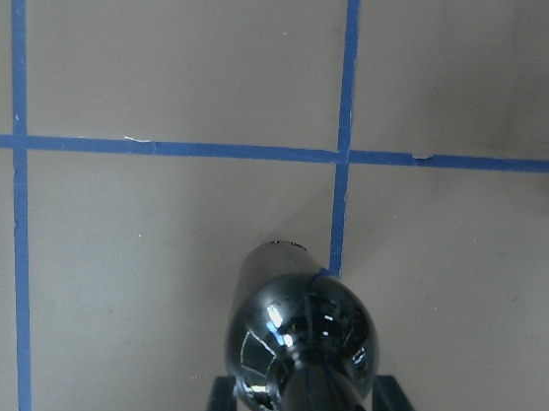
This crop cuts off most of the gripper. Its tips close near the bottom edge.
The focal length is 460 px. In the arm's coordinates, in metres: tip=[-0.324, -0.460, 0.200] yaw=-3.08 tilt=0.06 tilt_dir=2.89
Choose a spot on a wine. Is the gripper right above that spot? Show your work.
Wine: pixel (302, 335)
Going straight down, the gripper lands at: (269, 279)
Gap right in the image ≈ 0.004 m
Gap up in the image ≈ 0.014 m (as if seen from straight overhead; perspective puts the point's pixel below the landing spot)
Image right, in the arm's axes = (cos(yaw), sin(yaw)) = (cos(-3.08), sin(-3.08)) = (-0.998, -0.062)
Image up, in the arm's axes = (-sin(yaw), cos(yaw)) = (0.062, -0.998)
Move = gap right * image right + gap up * image up = 0.004 * (-0.998, -0.062) + 0.014 * (0.062, -0.998) = (-0.003, -0.014) m
Goal = tip + move = (-0.324, -0.460) + (-0.003, -0.014) = (-0.327, -0.474) m
Distance to move = sqrt((-0.003)^2 + (-0.014)^2) = 0.014 m
Lined up (within 0.02 m)? 0.014 < 0.02, so yes
